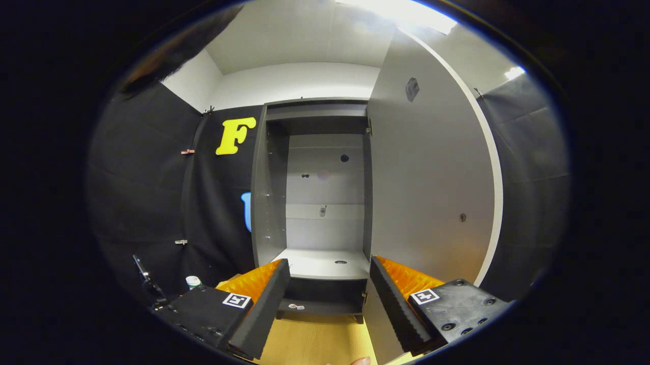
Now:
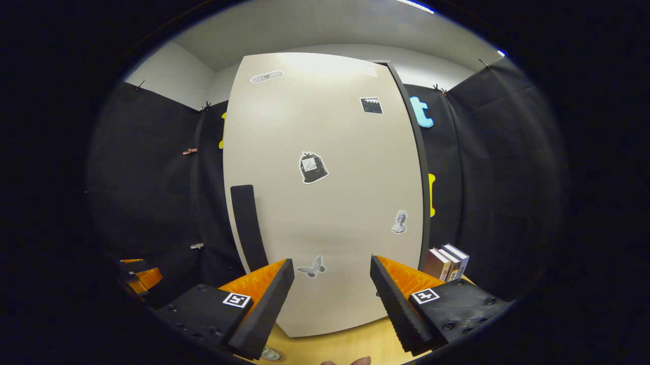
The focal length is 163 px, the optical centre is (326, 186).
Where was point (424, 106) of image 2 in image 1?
hidden
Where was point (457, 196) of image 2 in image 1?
hidden
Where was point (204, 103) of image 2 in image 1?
[208, 106]
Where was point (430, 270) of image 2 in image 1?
hidden
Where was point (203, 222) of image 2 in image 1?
[191, 219]
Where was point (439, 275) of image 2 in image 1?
hidden
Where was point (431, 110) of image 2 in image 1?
hidden
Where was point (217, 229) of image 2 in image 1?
[202, 227]
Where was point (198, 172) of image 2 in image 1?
[192, 172]
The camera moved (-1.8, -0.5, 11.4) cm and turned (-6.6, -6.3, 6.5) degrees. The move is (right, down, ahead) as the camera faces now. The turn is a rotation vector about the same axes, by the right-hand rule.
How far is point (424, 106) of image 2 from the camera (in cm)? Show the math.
In image 1: hidden, so can't triangulate
Estimated depth ≈ 99.9 cm
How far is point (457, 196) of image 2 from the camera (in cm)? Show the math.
In image 1: hidden, so can't triangulate
Estimated depth ≈ 98.8 cm
